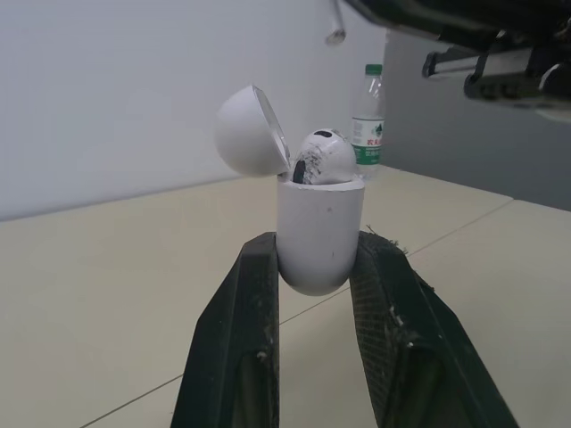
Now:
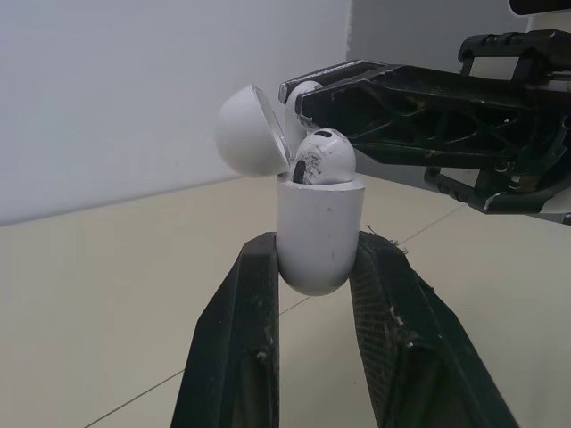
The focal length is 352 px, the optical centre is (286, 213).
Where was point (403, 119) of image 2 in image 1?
moved
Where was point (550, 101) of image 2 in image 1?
moved
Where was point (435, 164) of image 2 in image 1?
moved
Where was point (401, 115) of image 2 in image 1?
moved
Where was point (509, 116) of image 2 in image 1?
moved
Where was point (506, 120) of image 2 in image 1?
moved
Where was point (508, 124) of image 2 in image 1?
moved
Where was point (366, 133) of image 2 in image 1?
moved
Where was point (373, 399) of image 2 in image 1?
on the gripper
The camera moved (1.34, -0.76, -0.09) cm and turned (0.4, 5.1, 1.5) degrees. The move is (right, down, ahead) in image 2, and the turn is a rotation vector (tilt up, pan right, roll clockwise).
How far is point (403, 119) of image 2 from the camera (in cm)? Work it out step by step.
Same point in image 1: it moved, so can't triangulate
Estimated depth ~ 9.4 cm
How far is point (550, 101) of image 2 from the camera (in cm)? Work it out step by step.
Same point in image 1: it moved, so can't triangulate
Estimated depth ~ 10.2 cm
